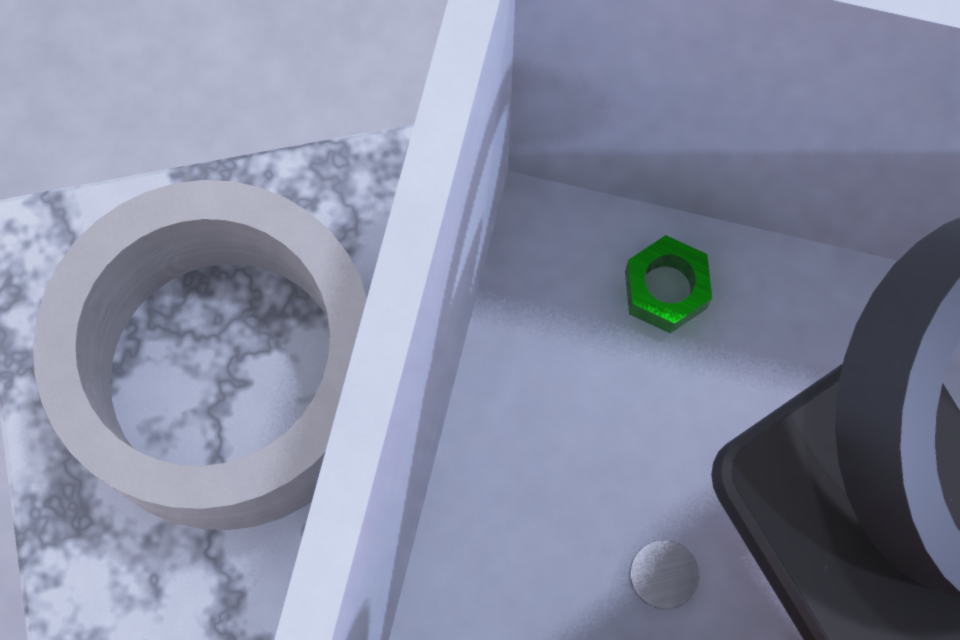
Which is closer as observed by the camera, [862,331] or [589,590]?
[862,331]

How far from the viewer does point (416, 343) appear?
381 mm

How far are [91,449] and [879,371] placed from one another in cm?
23.7

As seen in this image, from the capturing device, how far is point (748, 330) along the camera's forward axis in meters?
0.539

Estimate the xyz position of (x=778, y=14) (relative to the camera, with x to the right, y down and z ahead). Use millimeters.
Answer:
(72, -74, 400)

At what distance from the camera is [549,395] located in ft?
1.750

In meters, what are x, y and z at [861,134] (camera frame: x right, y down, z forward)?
(0.105, -0.051, 0.456)

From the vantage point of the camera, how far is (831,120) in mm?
452

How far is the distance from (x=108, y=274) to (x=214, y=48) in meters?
0.981

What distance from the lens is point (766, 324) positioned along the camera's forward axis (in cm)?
53.9

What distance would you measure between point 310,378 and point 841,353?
17.3 centimetres

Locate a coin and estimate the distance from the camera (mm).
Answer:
(664, 574), 517 mm

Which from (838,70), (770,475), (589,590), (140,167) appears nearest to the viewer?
(770,475)

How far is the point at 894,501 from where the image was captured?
36.0 cm

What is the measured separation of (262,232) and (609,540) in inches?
5.73

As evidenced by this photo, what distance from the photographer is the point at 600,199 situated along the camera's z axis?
0.550 metres

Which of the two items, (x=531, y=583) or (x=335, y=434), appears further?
(x=531, y=583)

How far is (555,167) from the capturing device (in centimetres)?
53.9
